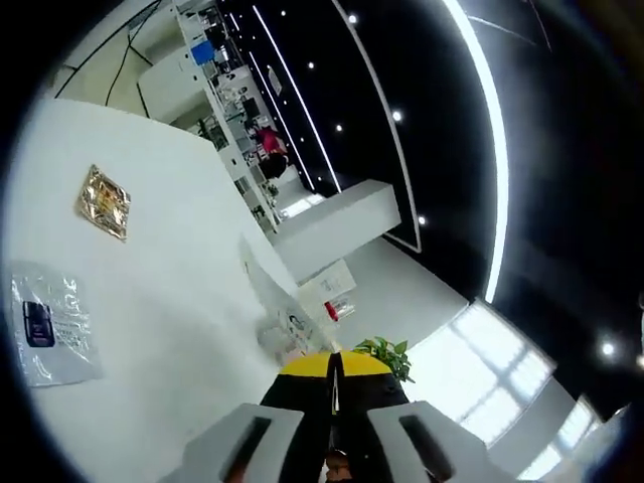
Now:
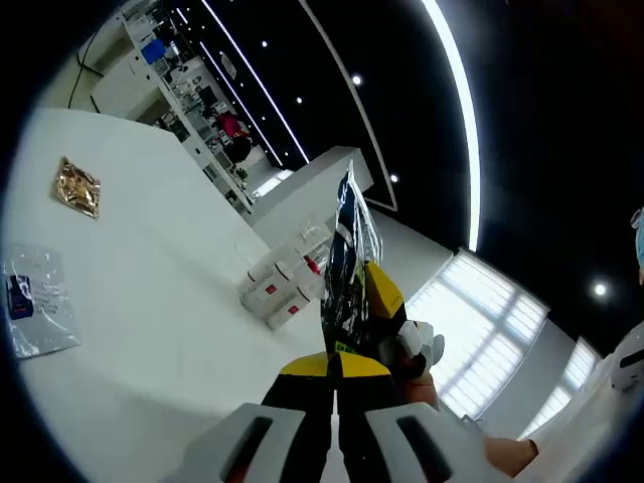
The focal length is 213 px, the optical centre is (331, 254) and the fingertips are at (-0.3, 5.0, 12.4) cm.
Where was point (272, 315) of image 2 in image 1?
[284, 353]
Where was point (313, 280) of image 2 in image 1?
[330, 327]
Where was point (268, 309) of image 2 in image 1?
[282, 347]
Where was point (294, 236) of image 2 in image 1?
[319, 283]
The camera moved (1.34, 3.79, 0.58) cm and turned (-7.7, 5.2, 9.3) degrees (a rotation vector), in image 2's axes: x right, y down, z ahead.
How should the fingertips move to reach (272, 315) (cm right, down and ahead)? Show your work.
Match in image 1: (284, 353)
Lens distortion: too large to triangulate
Depth by eye ≈ 32.8 cm
Right of the camera ≈ -9.7 cm
Down from the camera ≈ 9.9 cm
Offset = (right, down, depth) - fingertips = (-9.7, 9.9, 32.8) - (-0.3, 5.0, 12.4) = (-9.4, 4.9, 20.4) cm
Is that point where the fingertips would close? no
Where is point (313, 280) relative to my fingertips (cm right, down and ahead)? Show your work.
Match in image 1: (330, 327)
Lens distortion: too large to triangulate
Depth by eye ≈ 35.6 cm
Right of the camera = (x - centre x) * depth / focal length = (313 - 331) * 35.6 / 213 = -3.0 cm
Down from the camera = (y - centre y) * depth / focal length = (280 - 254) * 35.6 / 213 = 4.3 cm
Offset = (right, down, depth) - fingertips = (-3.0, 4.3, 35.6) - (-0.3, 5.0, 12.4) = (-2.7, -0.7, 23.2) cm
Is that point where the fingertips would close? no
